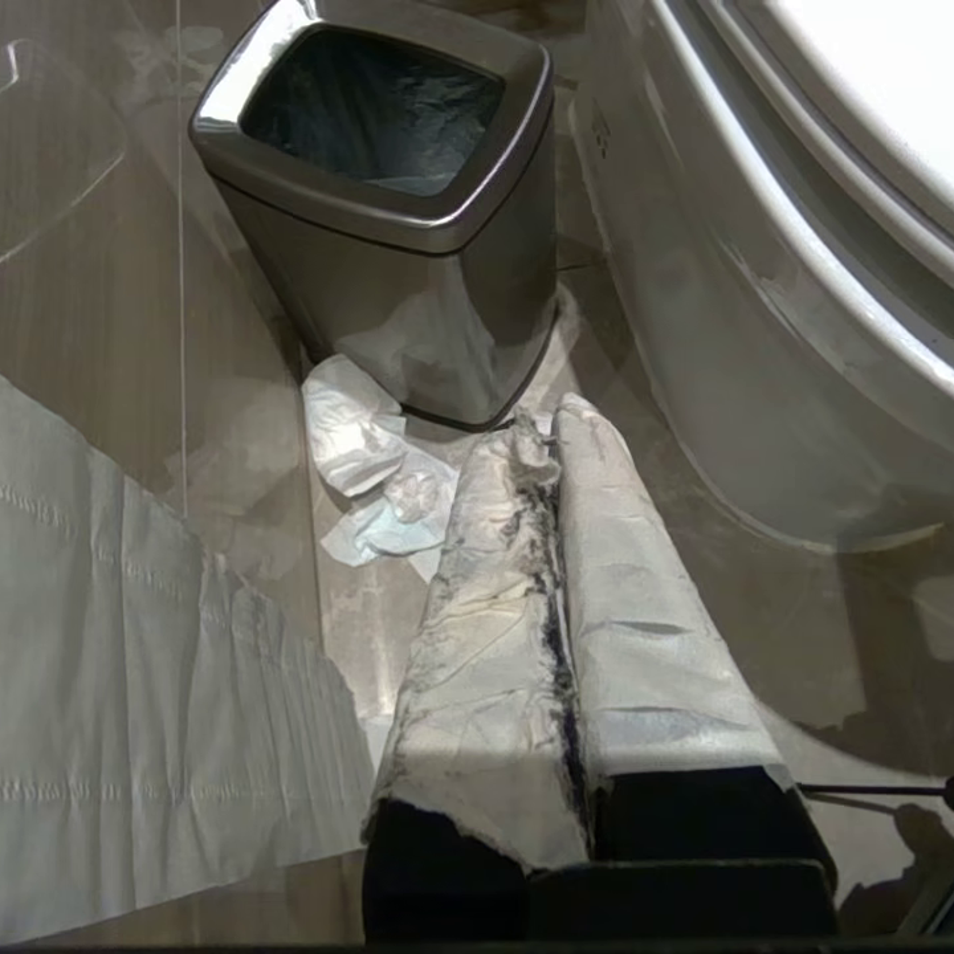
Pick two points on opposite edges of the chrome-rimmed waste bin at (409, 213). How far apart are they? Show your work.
True size ≈ 23.8 cm
Edges: (232, 213), (555, 213)
Size in pixels = 555 - 232 = 323 px
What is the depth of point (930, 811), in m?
0.634
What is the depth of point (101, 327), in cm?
39.7
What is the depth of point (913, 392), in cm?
32.9
